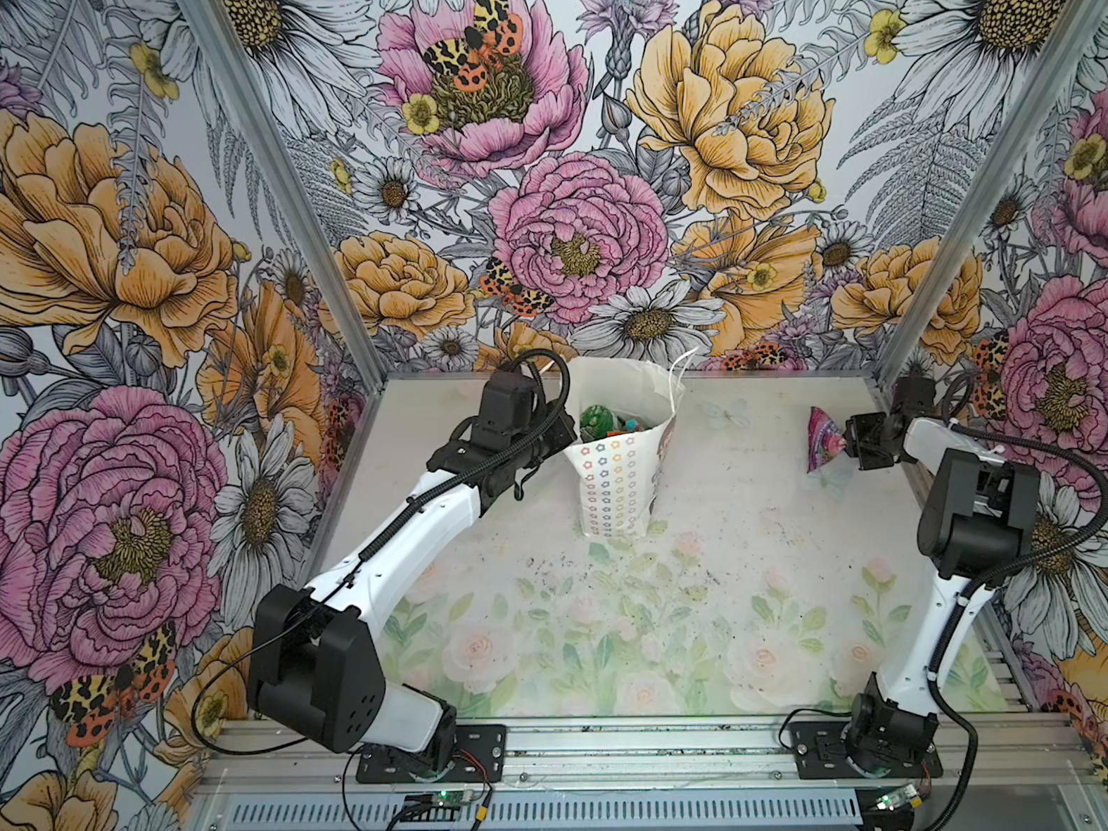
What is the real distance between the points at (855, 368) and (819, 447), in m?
0.351
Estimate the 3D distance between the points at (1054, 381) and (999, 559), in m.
0.409
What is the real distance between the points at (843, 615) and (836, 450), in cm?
30.0
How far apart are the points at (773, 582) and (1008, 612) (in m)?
0.394
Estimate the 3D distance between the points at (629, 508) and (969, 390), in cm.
60.1
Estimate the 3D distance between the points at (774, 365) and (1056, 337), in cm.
54.8
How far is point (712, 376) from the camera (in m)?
1.278
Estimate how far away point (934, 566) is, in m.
0.602
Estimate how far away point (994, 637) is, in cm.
91.0
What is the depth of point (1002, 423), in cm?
91.6
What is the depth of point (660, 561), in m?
0.945
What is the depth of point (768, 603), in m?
0.898
